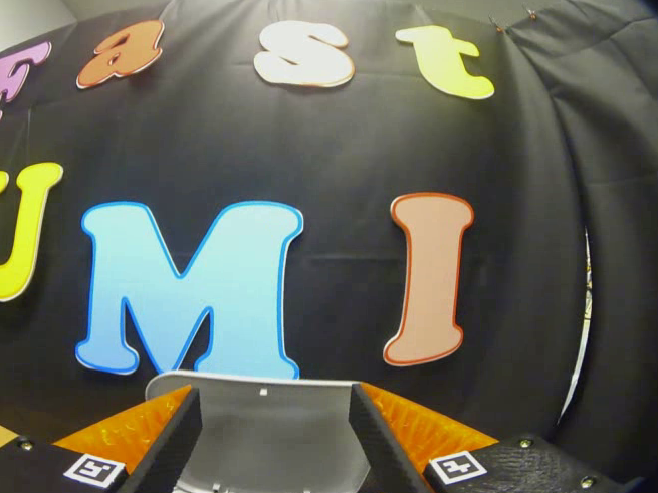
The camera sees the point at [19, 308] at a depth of 14in.
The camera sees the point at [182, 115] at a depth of 17in.
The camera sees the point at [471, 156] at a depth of 20in.
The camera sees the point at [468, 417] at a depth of 18in.
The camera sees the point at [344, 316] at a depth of 17in.
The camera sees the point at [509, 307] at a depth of 19in.
